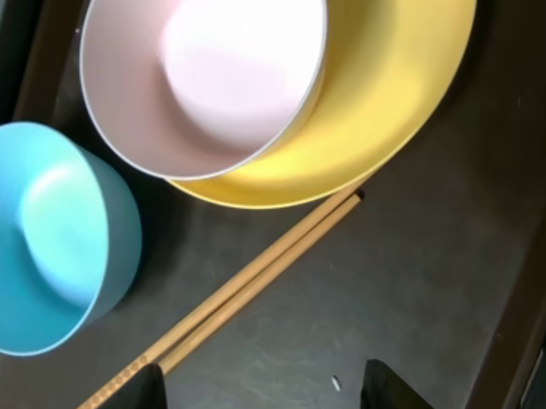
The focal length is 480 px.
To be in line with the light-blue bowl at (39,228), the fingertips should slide 13.5cm to the left.
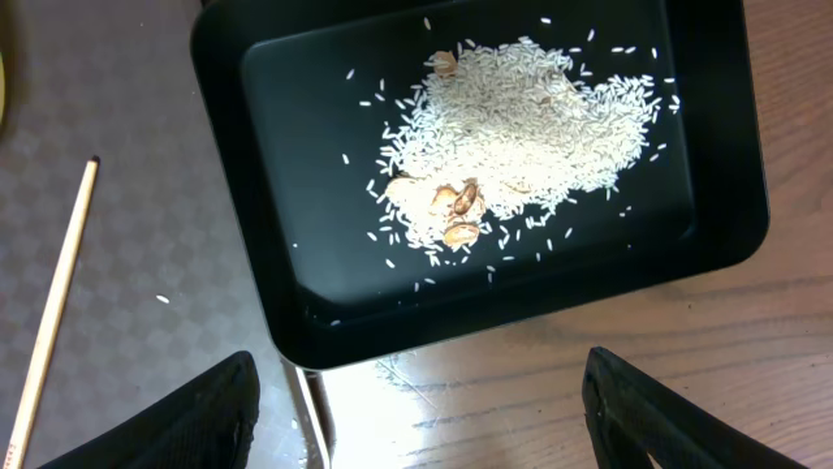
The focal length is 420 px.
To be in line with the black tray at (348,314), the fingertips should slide 3.9cm to the left.
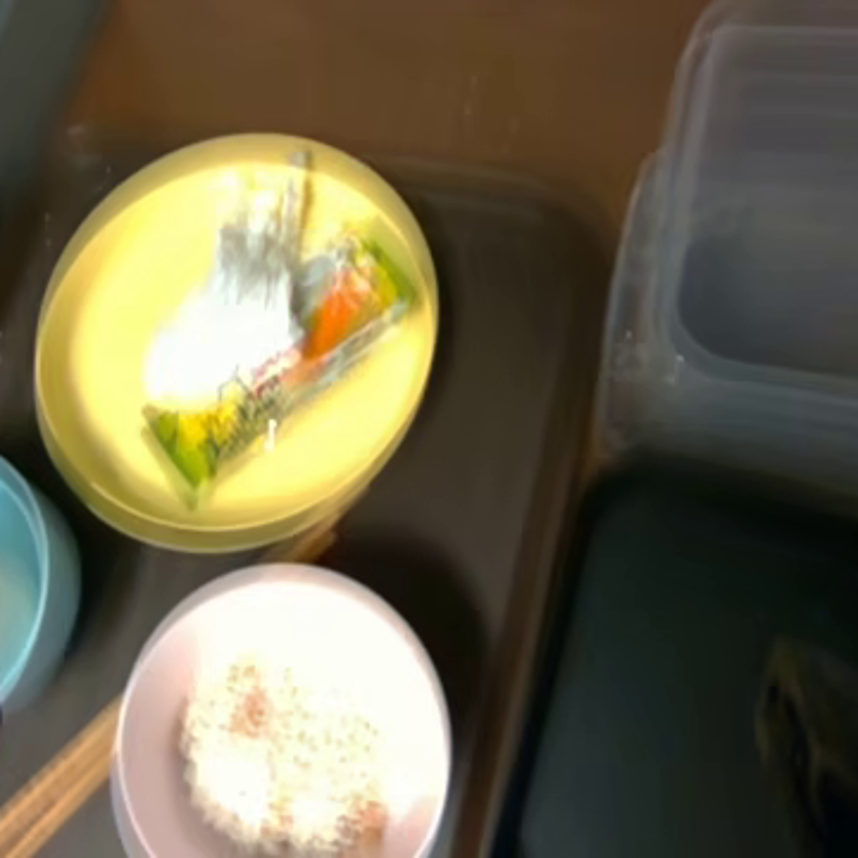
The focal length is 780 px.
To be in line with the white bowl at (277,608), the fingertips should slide 3.3cm to the left.
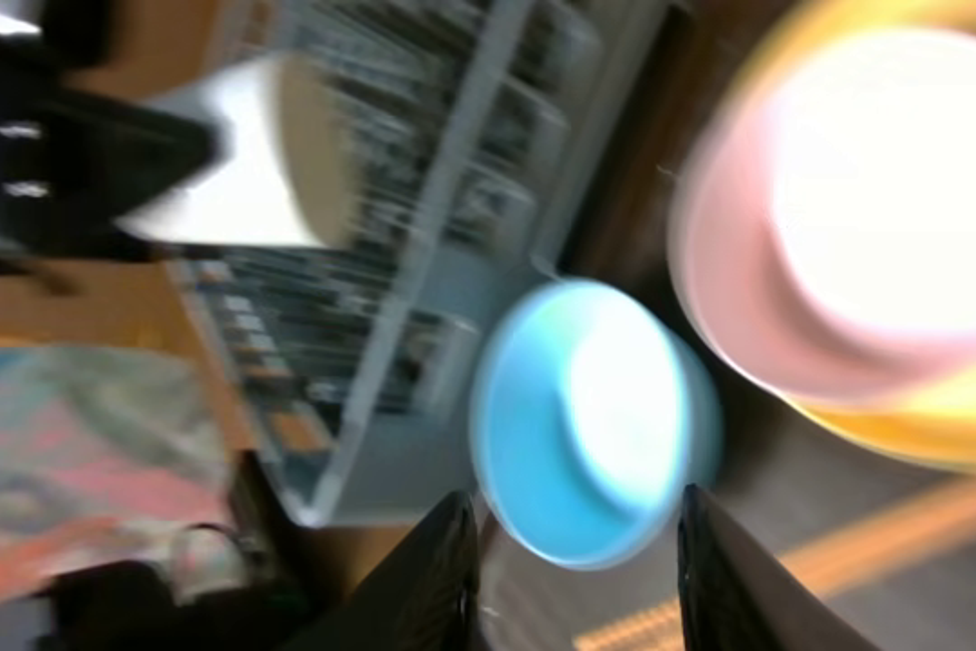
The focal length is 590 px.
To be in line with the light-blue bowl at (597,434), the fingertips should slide 1.5cm to the right.
